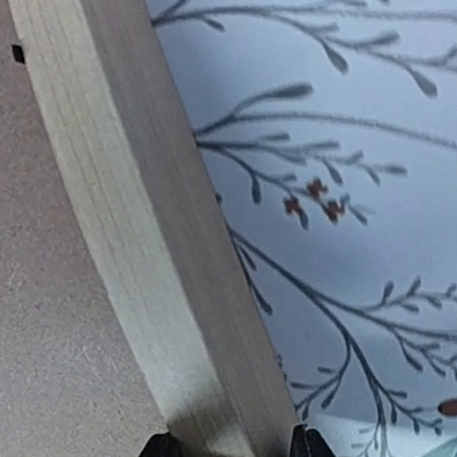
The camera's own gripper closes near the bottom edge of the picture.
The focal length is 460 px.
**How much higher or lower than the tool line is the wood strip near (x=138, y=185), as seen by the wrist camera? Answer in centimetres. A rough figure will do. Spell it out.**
Six centimetres up

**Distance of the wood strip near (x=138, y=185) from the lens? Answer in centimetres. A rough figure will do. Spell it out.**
Eight centimetres

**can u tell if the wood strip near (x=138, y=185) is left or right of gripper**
Left

